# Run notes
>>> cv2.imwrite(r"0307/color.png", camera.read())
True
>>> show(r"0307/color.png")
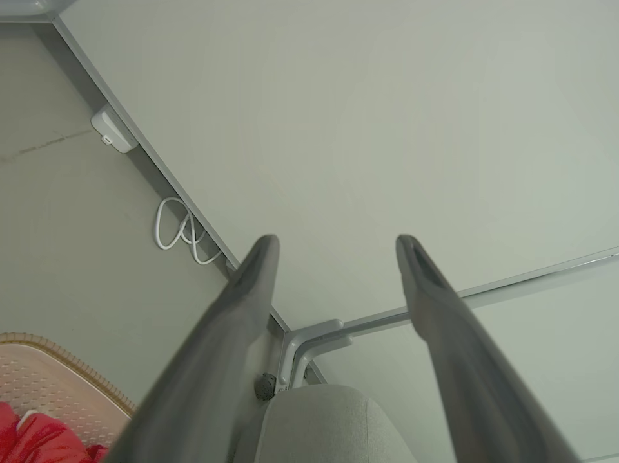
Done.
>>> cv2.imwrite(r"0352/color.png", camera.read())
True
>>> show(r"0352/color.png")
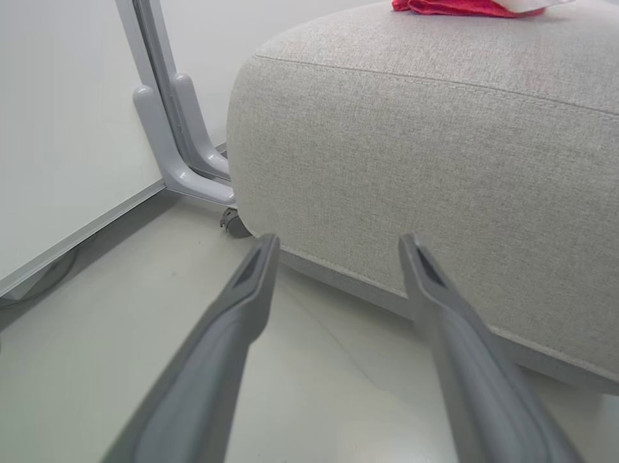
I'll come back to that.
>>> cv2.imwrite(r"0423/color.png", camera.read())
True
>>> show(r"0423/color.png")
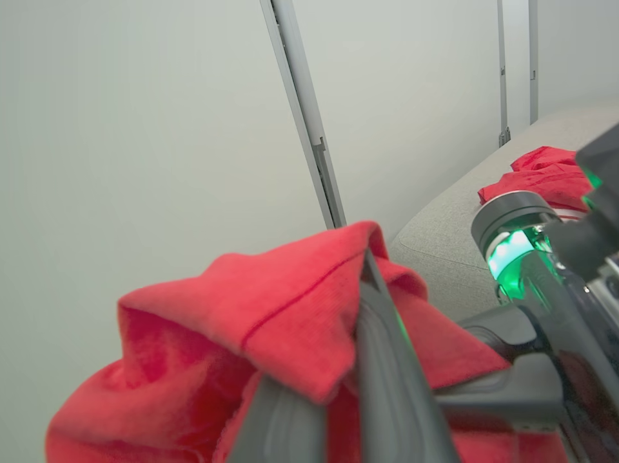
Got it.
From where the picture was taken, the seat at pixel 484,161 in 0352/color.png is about 21.4 centimetres away.
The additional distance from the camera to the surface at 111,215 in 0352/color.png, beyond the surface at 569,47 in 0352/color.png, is 34.2 centimetres.
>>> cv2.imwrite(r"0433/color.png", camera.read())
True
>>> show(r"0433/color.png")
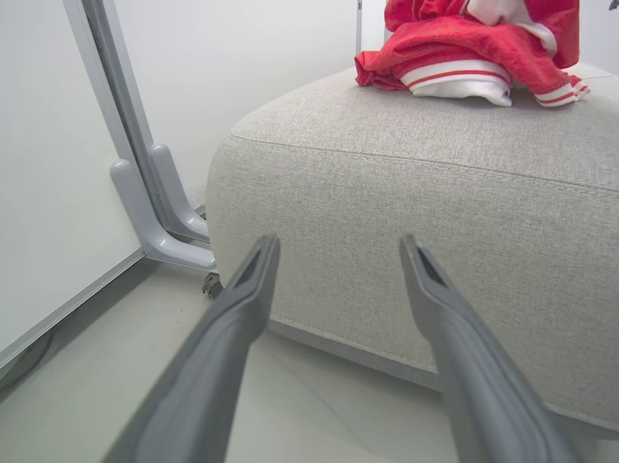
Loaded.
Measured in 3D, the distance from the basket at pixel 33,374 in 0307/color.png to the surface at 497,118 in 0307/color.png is 81.0 centimetres.
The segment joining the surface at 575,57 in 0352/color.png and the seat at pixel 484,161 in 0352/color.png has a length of 10.4 centimetres.
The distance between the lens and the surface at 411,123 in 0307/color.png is 60.5 centimetres.
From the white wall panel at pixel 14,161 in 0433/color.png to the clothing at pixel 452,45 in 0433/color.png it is 51.8 centimetres.
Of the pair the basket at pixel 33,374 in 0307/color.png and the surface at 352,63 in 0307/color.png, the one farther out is the surface at 352,63 in 0307/color.png.
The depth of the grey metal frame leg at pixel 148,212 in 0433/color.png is 60.5 centimetres.
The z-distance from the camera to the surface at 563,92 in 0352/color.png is 18.8 centimetres.
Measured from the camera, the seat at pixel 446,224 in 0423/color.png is 51.8 centimetres away.
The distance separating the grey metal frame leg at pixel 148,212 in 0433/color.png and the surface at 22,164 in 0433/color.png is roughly 20.3 centimetres.
